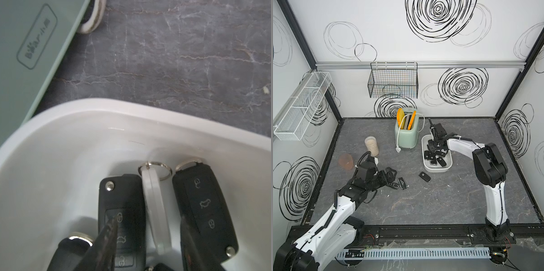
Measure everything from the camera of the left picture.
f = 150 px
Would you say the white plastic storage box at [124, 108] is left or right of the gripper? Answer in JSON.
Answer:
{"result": "left"}
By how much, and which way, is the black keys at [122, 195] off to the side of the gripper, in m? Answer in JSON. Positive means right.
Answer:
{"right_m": -0.020}
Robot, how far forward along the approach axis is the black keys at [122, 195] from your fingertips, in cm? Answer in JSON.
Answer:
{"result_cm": 1.7}
